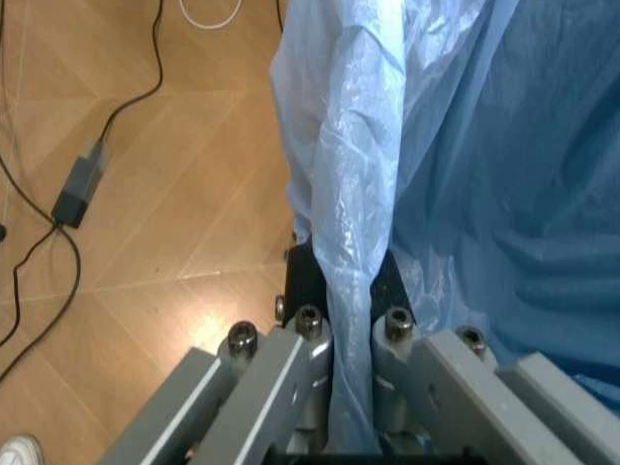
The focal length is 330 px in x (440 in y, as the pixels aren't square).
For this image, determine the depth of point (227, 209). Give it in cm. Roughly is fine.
That's 85 centimeters.
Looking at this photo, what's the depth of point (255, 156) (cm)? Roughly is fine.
Point (255, 156) sits about 89 centimeters away.
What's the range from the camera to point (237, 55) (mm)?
Maybe 961 millimeters.
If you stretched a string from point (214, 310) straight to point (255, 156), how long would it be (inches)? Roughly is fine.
Around 13 inches, point to point.
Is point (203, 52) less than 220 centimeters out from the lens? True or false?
True
